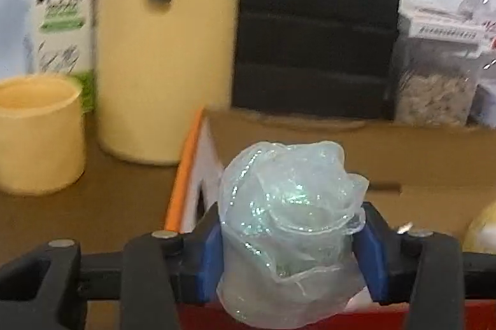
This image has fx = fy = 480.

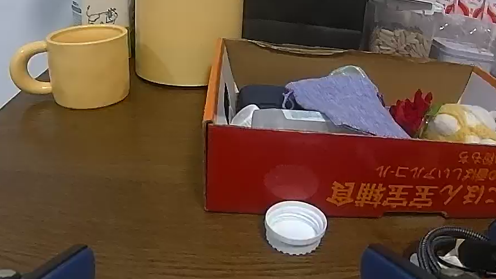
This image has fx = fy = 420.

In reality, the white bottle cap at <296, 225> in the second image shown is 4.2 cm wide.
